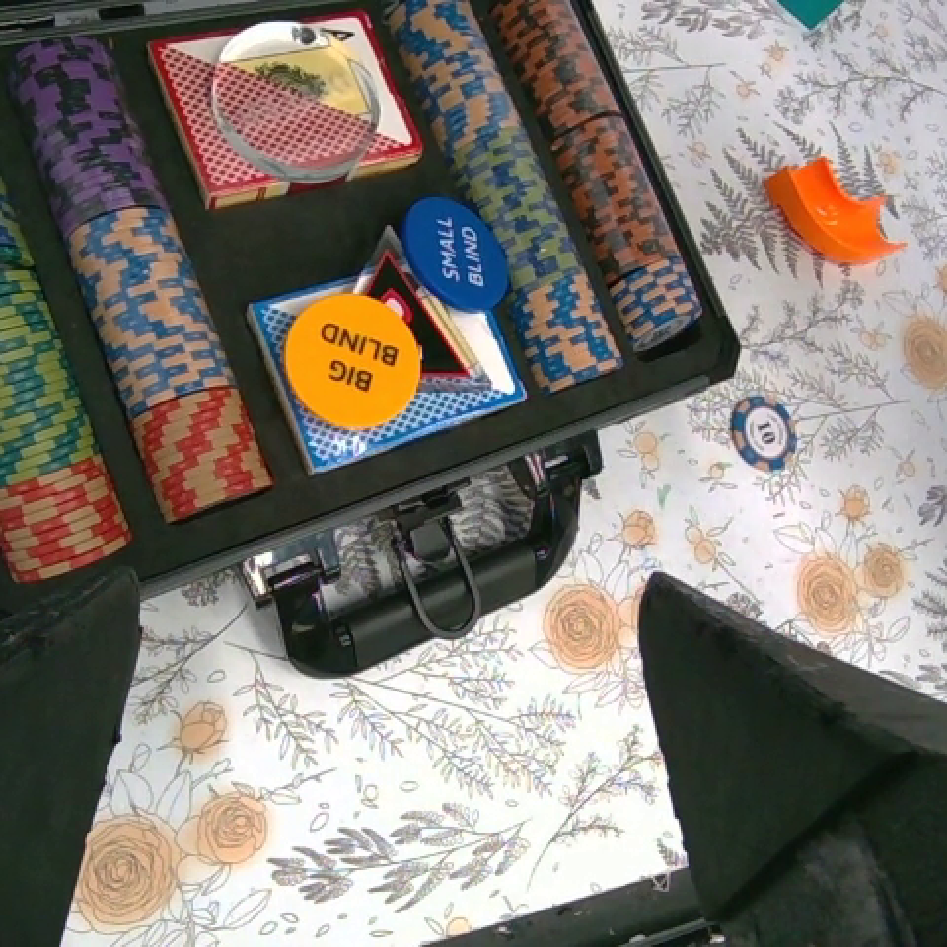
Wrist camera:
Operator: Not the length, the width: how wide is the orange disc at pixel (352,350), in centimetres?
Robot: 4.7 centimetres
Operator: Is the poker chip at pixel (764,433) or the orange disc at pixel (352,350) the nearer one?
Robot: the orange disc
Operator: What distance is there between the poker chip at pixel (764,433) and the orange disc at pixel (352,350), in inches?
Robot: 10.1 inches
